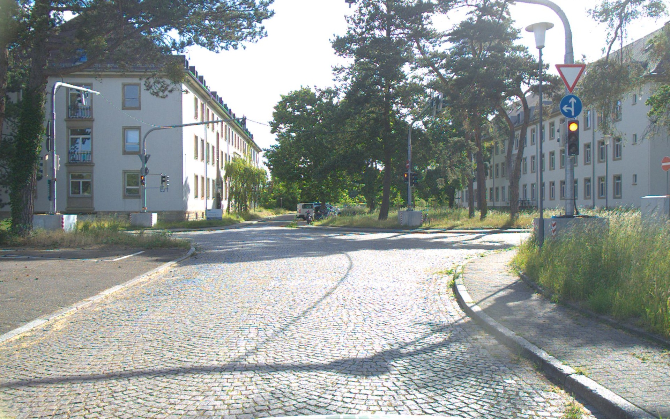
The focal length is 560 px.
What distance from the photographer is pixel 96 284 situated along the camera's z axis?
1146 centimetres

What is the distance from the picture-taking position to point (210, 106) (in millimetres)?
59378

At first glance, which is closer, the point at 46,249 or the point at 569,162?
the point at 46,249

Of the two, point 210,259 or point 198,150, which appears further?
point 198,150

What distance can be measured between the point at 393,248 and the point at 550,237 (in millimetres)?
7759

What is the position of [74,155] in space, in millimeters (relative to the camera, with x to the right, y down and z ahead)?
(-22791, -4171, 48303)

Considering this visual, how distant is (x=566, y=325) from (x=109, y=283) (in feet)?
29.1

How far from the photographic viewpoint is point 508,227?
3483 cm

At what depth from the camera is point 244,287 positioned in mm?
10757

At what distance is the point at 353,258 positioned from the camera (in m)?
16.3

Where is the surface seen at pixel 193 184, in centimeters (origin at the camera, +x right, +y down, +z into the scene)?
(-1323, -184, 5065)

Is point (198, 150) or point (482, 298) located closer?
point (482, 298)

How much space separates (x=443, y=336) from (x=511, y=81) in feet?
92.3

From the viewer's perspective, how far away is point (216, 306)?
28.5 ft

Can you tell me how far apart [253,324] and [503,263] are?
8.88 m

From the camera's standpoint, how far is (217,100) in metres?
68.5

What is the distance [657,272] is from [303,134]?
157ft

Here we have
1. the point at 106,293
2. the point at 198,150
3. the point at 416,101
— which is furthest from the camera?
the point at 198,150

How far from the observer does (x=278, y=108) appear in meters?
59.0

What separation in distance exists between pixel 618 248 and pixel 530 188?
2763 inches

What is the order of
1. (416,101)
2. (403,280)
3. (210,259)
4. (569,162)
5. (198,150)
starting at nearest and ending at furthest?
(403,280)
(210,259)
(416,101)
(198,150)
(569,162)

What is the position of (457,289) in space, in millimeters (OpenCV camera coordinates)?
(2265, 1548, 10921)

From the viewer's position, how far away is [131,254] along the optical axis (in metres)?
17.5
